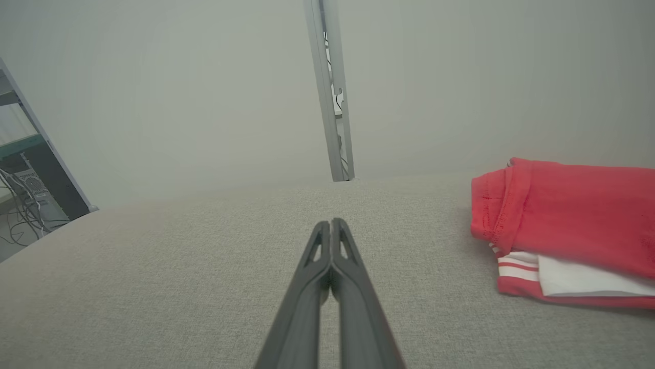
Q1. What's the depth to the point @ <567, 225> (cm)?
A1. 21.6 centimetres

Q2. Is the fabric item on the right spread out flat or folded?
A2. The fabric item is folded.

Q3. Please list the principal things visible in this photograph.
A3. Red and white fabric, gripper, grey post, cables, pale surface

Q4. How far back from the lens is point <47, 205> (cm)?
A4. 121.2 centimetres

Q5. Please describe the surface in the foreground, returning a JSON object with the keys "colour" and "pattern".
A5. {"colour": "greyish beige", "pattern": "finely speckled"}

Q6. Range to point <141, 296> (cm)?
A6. 27.3 centimetres

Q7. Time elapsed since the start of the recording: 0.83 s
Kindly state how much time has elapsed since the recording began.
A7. 0.83 s

